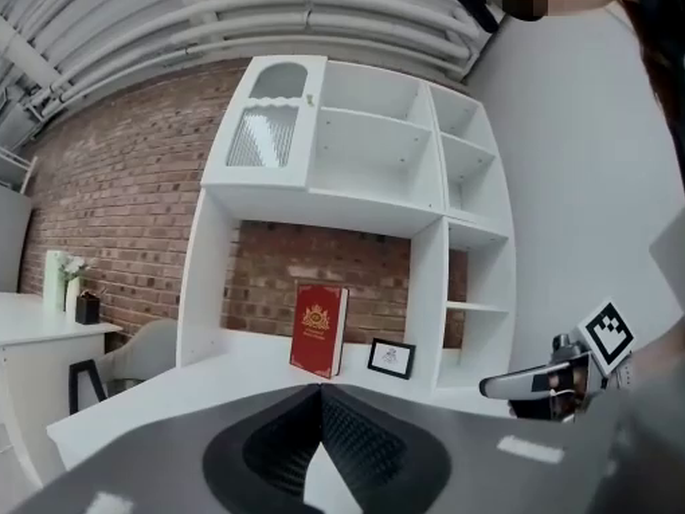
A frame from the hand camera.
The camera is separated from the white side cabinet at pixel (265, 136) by 507 mm.
